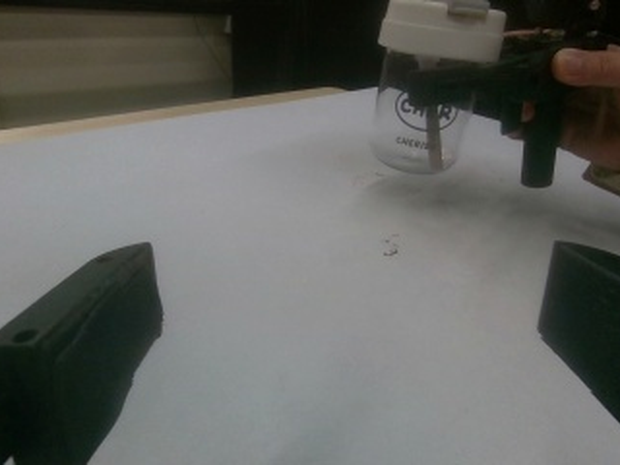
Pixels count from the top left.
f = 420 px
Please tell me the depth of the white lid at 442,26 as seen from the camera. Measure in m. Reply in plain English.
0.260m or so.

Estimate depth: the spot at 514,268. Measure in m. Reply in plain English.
I'd estimate 0.273m.

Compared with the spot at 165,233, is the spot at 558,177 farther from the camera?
yes

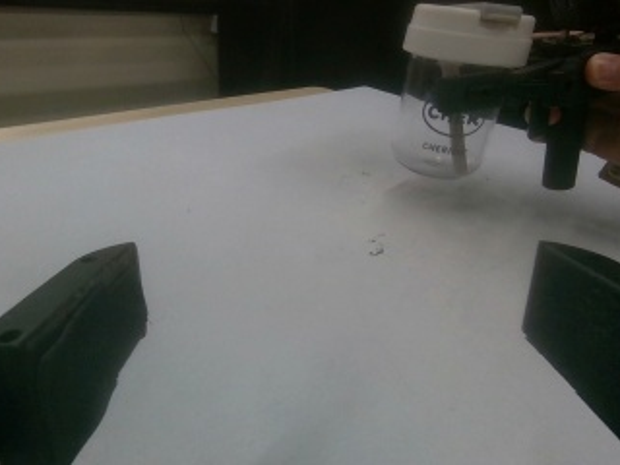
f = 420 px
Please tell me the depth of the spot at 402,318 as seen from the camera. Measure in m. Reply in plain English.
0.222m or so.

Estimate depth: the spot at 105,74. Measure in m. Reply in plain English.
I'd estimate 1.497m.

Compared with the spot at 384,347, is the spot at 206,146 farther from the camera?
yes

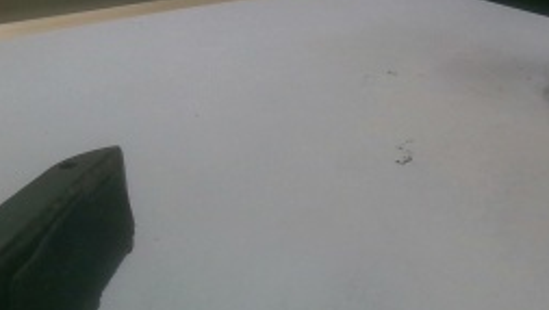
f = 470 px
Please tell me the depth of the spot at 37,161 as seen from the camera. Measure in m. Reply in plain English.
0.253m or so.

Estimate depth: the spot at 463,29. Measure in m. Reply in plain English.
I'd estimate 0.502m.

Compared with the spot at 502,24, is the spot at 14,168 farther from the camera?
no

